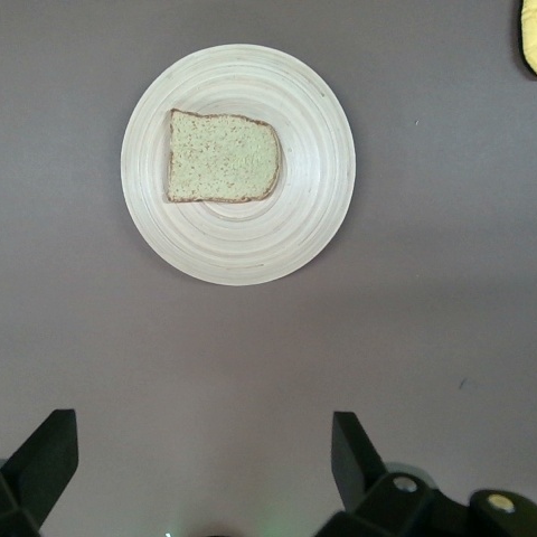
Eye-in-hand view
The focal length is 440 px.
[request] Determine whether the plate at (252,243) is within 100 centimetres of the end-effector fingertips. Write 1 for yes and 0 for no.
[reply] 1
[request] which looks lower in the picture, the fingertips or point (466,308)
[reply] the fingertips
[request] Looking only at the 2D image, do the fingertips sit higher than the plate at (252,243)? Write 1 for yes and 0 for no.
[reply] 0
